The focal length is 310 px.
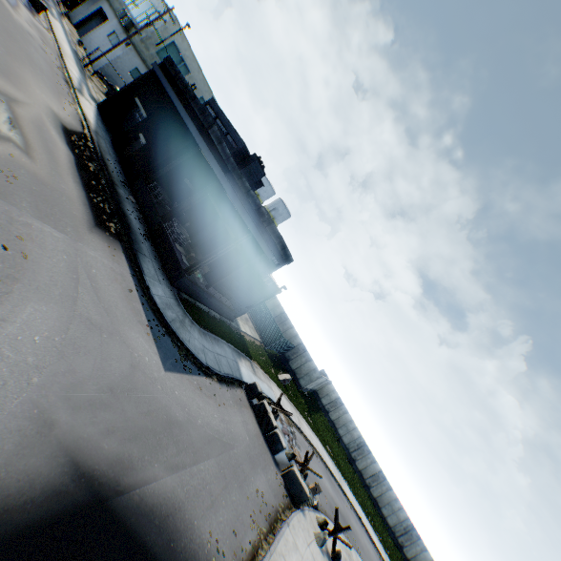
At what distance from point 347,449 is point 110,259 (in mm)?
43984

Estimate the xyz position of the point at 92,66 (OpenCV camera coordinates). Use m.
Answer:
(-19.46, -22.04, 31.81)

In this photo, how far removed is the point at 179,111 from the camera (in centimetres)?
2017

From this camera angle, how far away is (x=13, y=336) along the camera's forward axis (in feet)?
22.8

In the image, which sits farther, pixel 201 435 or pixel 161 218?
pixel 161 218

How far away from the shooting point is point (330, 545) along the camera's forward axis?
17.5 meters

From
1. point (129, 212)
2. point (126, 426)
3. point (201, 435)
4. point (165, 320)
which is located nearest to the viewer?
point (126, 426)

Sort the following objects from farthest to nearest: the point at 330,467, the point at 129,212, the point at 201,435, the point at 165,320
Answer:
the point at 330,467 > the point at 129,212 > the point at 165,320 > the point at 201,435

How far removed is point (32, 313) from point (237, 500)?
9749mm

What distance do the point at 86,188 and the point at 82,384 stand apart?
36.1 feet

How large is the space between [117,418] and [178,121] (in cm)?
2054

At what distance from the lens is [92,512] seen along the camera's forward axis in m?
6.26

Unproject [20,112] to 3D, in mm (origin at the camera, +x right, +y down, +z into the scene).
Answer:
(-11273, -7280, 13265)

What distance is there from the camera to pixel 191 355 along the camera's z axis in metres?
15.0

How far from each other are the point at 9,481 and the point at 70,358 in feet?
10.8

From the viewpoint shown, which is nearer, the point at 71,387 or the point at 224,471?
the point at 71,387

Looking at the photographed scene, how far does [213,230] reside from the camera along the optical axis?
22843mm

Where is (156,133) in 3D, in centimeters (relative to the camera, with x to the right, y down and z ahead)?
(-892, -1058, 2212)

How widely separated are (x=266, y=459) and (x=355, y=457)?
33634 mm

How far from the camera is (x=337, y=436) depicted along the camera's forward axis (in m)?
43.8

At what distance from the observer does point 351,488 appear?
34.1 meters

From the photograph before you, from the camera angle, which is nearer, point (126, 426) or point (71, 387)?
point (71, 387)

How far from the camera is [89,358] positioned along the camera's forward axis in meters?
8.71
